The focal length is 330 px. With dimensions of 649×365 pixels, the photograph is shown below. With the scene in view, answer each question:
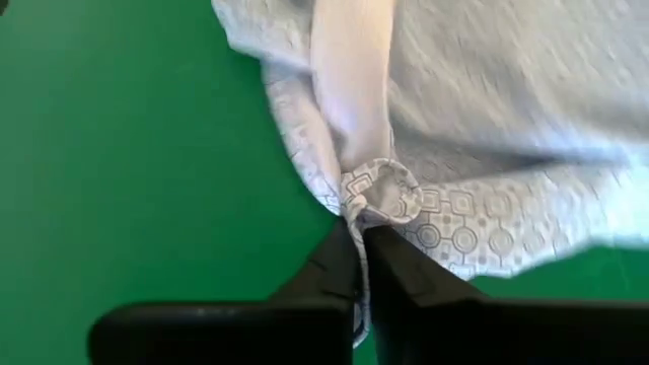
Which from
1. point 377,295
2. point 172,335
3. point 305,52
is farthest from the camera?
point 305,52

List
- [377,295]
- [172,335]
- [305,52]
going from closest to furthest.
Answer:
[172,335] < [377,295] < [305,52]

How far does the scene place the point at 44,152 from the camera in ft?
0.329

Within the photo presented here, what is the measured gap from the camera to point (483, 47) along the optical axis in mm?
120

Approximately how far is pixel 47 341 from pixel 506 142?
0.523ft

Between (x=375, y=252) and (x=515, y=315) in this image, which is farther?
(x=375, y=252)

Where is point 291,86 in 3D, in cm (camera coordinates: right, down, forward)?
(-1.2, -3.3, 11.4)

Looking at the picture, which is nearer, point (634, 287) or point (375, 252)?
point (375, 252)

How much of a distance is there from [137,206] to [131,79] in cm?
4.2

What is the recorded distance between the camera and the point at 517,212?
0.111 meters

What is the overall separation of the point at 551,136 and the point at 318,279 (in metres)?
0.104

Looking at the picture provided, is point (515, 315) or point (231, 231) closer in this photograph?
point (515, 315)

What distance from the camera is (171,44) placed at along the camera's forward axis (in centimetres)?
11.2

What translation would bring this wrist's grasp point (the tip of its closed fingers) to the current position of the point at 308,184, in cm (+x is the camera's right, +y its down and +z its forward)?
(-1.6, -1.8, 0.1)

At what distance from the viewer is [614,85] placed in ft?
0.398

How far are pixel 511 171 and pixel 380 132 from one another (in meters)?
0.052

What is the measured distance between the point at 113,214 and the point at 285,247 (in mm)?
55

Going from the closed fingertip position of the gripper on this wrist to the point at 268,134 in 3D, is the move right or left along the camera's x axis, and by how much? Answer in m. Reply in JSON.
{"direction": "left", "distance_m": 0.030}

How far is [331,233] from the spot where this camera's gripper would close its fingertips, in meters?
0.020

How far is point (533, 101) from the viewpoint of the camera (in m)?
0.118

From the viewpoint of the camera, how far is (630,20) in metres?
0.126

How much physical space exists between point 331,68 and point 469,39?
2.13 inches

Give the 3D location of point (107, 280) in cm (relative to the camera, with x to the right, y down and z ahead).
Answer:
(-6.6, 2.9, 9.9)

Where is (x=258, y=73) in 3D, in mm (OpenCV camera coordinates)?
(-24, -39, 116)

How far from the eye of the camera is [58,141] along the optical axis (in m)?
0.101

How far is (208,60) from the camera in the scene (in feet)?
0.373
